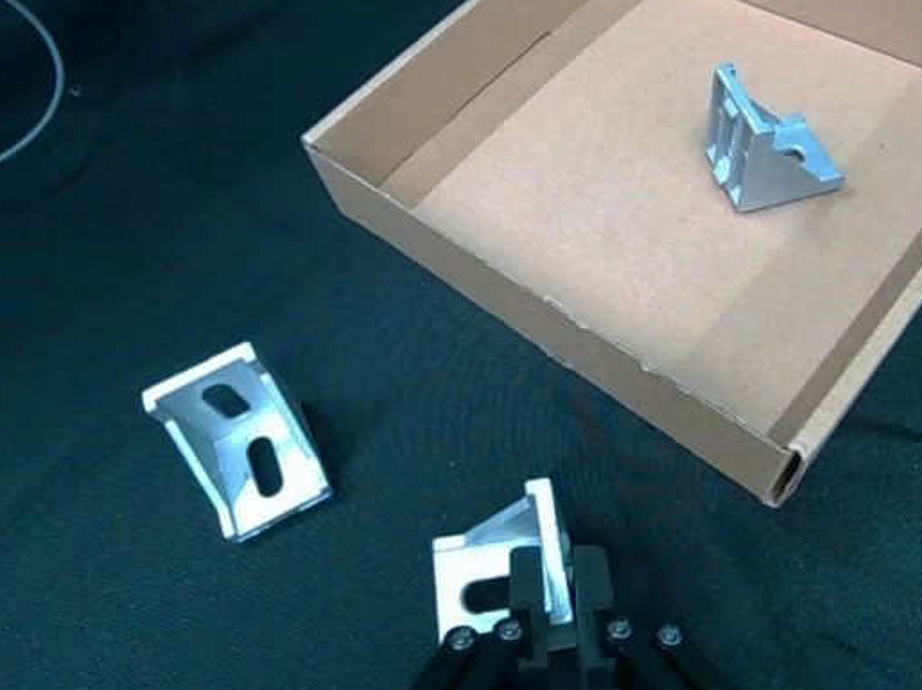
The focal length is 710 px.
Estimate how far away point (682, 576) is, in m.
0.200
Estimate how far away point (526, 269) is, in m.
0.260
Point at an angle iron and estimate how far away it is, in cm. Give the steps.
Position in the image: (244, 441)
Edge pixels: (194, 368), (287, 516)
Apparent size = sqrt((287 - 194)**2 + (516 - 368)**2) = 175 px
True size ~ 5.4 cm
Distance from the camera = focal length * true size / apparent size = 710 * 5.4 / 175 = 21.9 cm
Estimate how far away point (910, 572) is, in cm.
19.2
